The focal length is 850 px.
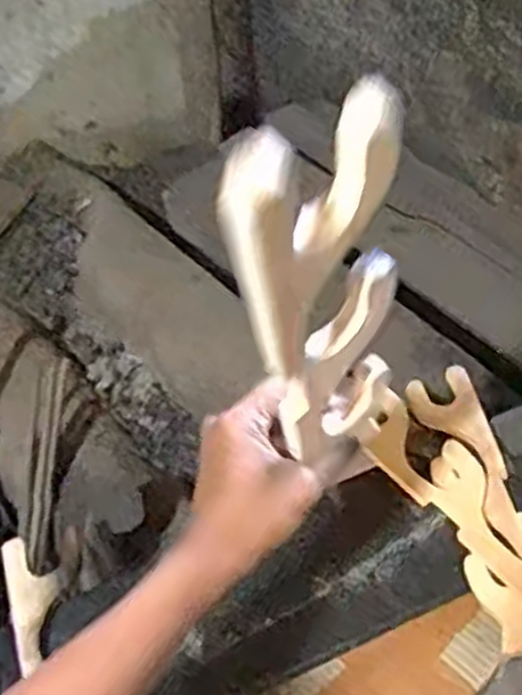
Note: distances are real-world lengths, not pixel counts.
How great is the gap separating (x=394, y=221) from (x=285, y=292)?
1129mm

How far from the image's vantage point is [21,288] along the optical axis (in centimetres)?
141.5

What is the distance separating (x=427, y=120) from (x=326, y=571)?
913 millimetres

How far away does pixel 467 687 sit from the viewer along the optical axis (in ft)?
2.48

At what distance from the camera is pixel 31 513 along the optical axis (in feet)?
3.63

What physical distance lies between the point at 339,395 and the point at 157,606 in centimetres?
16.4

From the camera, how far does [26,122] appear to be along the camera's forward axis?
166.3 centimetres

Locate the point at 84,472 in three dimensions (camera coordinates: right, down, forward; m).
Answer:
(-0.219, 0.160, 1.129)

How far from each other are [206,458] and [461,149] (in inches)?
41.28

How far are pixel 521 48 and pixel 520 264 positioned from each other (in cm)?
32.7

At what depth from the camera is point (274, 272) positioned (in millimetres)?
325

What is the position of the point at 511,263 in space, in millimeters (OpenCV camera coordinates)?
(404, -135, 1334)

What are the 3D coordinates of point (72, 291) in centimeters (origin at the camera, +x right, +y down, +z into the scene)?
(-29.9, -9.1, 144.3)

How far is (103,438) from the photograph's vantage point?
45.48 inches

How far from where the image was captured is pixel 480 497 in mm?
793

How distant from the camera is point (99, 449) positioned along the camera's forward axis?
1145 mm

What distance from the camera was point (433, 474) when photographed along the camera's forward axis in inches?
32.09
